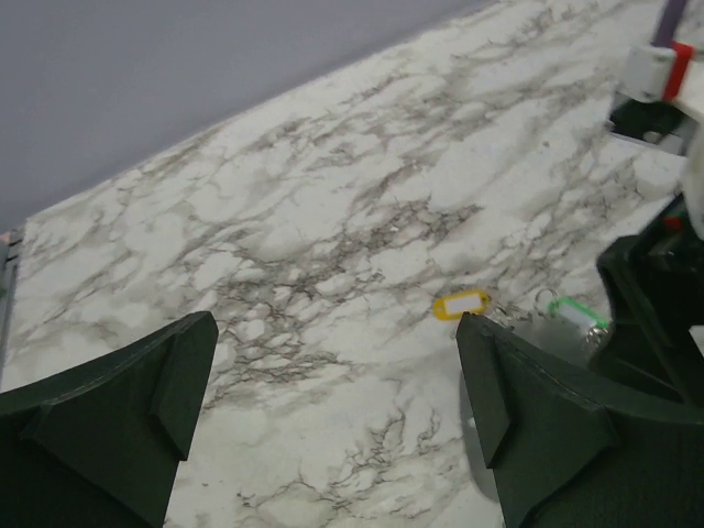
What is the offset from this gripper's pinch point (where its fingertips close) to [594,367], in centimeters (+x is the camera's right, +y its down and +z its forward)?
(15.8, 4.4, 12.2)

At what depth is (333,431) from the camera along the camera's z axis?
1.152 ft

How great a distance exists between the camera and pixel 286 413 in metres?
0.369

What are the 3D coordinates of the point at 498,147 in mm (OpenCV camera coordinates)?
(155, -132, 466)

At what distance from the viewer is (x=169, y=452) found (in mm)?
115

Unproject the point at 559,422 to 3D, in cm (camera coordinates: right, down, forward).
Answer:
(3.8, 2.9, 8.1)

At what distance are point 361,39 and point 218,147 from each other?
0.258 m

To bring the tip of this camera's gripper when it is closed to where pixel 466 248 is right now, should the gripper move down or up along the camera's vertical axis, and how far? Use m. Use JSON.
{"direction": "up", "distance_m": 0.039}

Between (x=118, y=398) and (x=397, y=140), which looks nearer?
(x=118, y=398)

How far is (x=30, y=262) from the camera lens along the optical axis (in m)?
0.568

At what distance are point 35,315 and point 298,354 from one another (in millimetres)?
352

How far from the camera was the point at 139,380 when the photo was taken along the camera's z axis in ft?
0.324

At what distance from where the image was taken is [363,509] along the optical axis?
0.315 m

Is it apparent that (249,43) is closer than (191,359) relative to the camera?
No

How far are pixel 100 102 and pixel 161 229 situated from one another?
193mm

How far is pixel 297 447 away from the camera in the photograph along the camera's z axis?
35.2cm

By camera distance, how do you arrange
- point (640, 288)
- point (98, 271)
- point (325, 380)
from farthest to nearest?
point (98, 271) → point (325, 380) → point (640, 288)

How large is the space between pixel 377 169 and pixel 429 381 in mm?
252

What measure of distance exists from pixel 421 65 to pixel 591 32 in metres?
0.210

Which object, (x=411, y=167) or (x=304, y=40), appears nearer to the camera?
(x=411, y=167)

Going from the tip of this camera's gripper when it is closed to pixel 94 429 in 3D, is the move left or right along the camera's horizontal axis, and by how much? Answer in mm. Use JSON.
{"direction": "left", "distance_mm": 43}

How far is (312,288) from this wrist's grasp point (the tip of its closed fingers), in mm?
283

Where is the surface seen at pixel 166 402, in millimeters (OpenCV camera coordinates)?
(-50, 35, 112)

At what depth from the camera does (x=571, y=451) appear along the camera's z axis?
0.249 feet

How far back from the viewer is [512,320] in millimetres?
363

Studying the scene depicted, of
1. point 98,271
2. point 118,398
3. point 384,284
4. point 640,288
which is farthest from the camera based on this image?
point 98,271
